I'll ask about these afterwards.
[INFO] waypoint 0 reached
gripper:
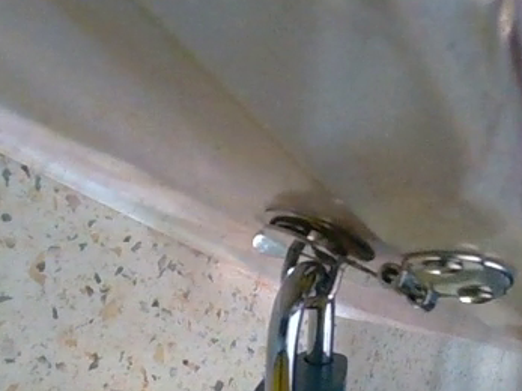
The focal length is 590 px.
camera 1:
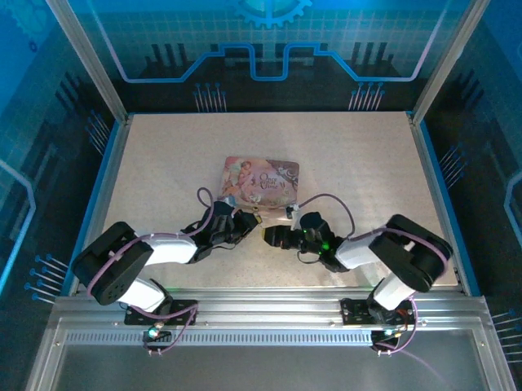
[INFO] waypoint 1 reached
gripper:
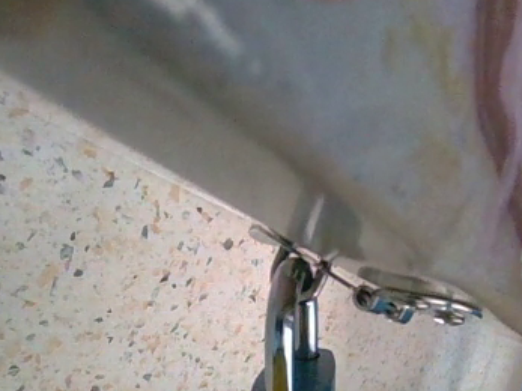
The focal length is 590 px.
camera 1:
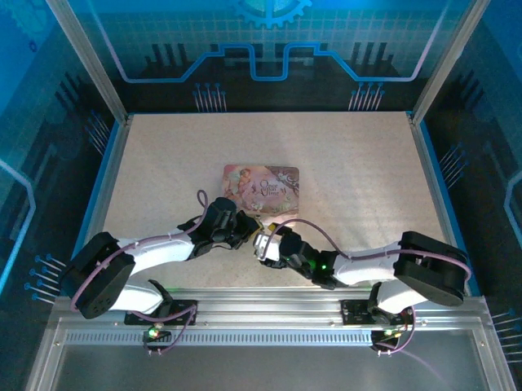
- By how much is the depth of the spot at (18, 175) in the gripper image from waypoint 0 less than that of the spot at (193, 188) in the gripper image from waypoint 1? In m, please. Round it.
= 0.04
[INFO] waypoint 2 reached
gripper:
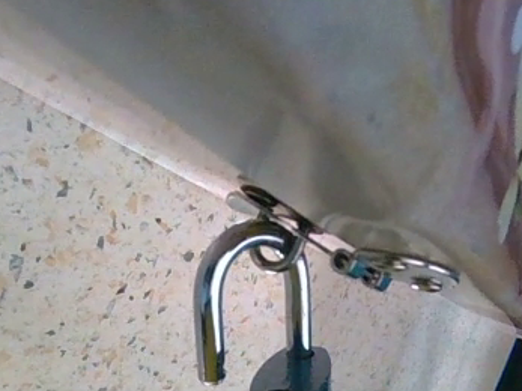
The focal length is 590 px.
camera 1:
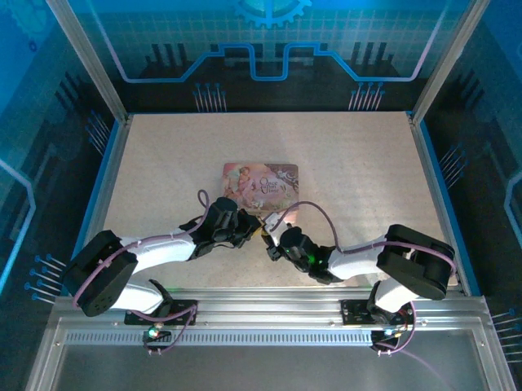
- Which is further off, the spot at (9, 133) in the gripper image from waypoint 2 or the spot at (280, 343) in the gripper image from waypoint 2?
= spot at (280, 343) in the gripper image from waypoint 2
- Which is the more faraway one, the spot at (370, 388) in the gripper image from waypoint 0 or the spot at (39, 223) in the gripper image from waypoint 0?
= spot at (370, 388) in the gripper image from waypoint 0
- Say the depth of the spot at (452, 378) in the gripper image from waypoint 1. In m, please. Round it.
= 0.37
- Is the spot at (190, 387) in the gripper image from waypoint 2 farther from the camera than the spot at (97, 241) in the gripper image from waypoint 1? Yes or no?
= yes
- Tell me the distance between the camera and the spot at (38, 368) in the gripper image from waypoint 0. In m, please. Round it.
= 0.11
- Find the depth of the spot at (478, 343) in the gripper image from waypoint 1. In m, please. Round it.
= 0.40
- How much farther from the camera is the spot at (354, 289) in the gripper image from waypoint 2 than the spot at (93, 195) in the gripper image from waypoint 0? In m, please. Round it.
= 0.13
